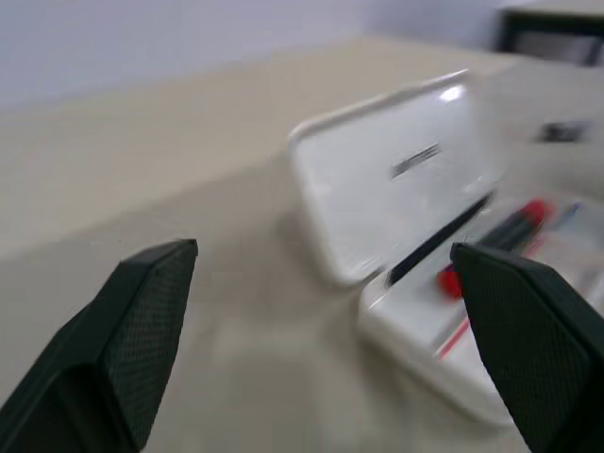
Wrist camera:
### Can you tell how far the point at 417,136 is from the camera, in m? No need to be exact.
About 0.23 meters.

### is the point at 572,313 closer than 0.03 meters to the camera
No.

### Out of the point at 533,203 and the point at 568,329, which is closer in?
The point at 568,329.

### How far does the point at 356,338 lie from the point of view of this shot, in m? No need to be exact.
About 0.19 meters.

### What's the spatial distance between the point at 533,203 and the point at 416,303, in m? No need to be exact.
About 0.14 meters.

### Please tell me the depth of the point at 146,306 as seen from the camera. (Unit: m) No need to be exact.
About 0.07 meters.

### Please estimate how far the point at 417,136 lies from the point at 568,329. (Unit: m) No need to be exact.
About 0.19 meters.

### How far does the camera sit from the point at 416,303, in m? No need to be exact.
About 0.20 meters.

